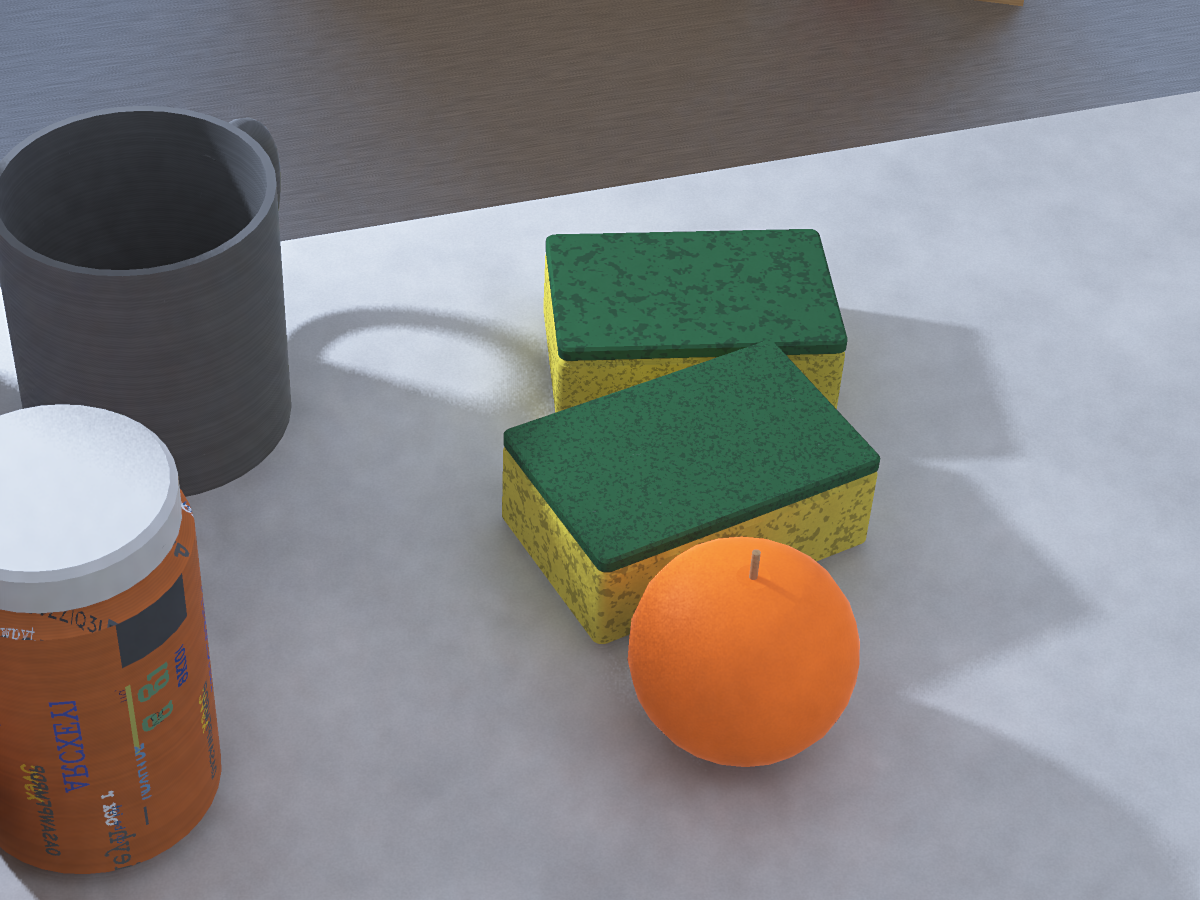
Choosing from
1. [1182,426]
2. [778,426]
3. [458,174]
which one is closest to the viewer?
[778,426]

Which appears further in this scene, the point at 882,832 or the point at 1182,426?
the point at 1182,426

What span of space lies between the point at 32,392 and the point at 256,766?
15.7 centimetres

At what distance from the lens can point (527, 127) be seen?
224.2cm

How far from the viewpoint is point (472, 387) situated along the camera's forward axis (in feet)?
2.612

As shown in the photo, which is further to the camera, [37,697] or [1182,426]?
[1182,426]

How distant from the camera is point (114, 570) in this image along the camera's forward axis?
21.99 inches

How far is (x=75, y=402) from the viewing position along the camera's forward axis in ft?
2.366

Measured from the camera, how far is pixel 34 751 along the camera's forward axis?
1.941 feet

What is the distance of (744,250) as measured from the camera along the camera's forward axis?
0.804 meters

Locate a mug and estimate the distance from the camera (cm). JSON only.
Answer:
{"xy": [161, 322], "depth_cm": 69.6}

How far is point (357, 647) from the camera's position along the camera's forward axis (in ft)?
2.307

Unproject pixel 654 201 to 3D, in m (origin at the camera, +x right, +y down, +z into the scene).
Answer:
(0.022, -0.099, 0.882)

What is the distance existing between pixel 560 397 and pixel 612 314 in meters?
0.034

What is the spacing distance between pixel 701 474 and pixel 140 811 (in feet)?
0.679

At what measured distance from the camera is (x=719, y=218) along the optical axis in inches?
34.49

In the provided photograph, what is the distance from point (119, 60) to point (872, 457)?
173.0 centimetres

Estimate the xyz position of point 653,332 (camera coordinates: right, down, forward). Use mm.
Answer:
(18, -41, 768)
